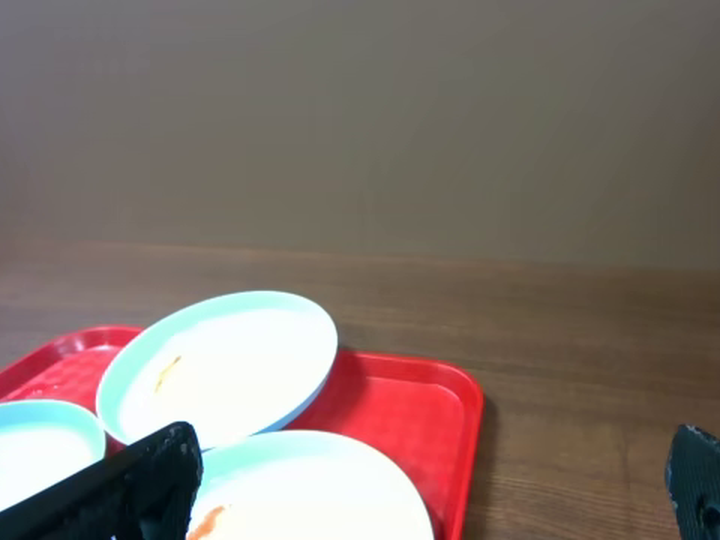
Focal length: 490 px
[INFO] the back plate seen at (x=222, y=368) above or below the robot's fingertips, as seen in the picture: above
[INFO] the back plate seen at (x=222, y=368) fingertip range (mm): 377
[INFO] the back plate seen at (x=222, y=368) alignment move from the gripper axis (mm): 185 left / 182 down
